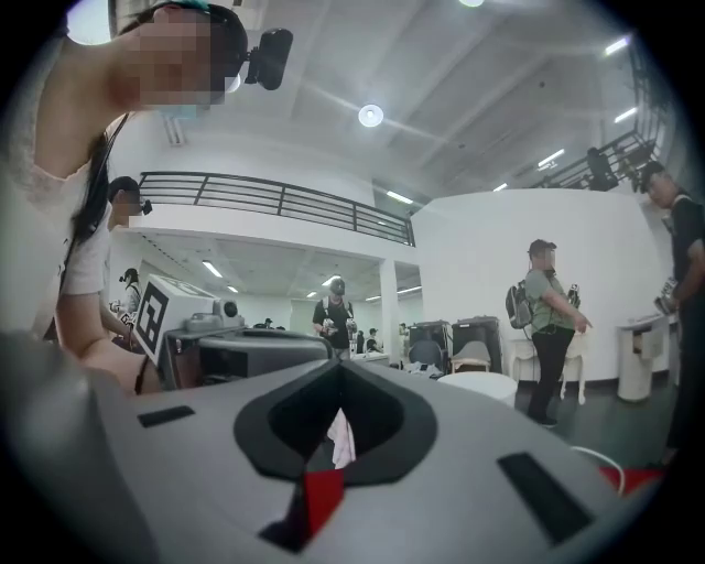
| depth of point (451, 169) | 3.92 metres |
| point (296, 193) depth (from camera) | 2.84 metres |
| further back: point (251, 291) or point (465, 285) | point (251, 291) |
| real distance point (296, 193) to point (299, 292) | 3.11 metres |
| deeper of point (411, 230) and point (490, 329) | point (411, 230) |
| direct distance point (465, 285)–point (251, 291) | 5.69 metres |
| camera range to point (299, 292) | 5.13 metres |
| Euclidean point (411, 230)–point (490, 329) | 2.76 metres |
